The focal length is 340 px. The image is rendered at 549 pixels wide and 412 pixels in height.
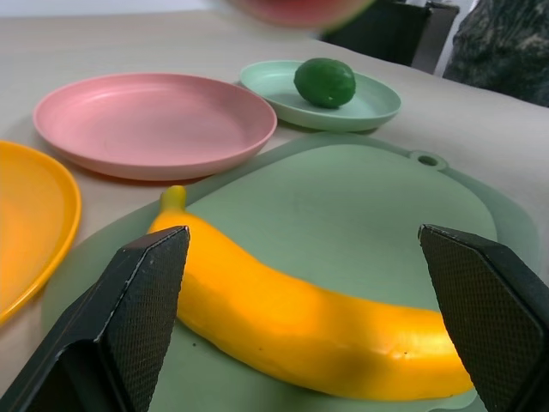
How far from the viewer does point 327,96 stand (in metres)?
0.374

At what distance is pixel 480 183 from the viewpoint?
0.298 m

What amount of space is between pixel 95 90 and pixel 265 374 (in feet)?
1.066

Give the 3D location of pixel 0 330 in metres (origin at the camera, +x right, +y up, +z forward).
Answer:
(-0.118, -0.053, 0.143)

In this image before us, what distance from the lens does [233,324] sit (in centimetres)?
13.2

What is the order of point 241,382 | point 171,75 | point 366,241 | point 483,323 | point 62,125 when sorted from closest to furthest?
point 483,323 < point 241,382 < point 366,241 < point 62,125 < point 171,75

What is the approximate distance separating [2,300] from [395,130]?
0.372 metres

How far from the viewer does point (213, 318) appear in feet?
0.445

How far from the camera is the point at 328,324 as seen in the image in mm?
129

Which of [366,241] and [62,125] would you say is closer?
[366,241]

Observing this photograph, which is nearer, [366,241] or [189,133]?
[366,241]

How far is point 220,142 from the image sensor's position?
30.3 centimetres

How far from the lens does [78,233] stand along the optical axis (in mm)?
193

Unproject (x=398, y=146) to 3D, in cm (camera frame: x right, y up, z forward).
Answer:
(12.7, 6.3, 34.6)

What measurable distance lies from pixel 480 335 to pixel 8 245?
0.212m

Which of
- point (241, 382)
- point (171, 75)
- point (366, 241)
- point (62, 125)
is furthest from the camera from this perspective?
point (171, 75)

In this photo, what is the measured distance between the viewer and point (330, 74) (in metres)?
0.362

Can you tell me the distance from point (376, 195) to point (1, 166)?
0.868 ft

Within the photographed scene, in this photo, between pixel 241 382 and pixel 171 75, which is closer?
pixel 241 382

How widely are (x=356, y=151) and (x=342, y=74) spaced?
10.0 centimetres

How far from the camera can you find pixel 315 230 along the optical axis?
0.732 feet

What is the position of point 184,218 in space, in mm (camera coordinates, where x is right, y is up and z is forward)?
(-44, -5, 164)

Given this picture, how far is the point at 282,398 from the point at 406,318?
5.7cm
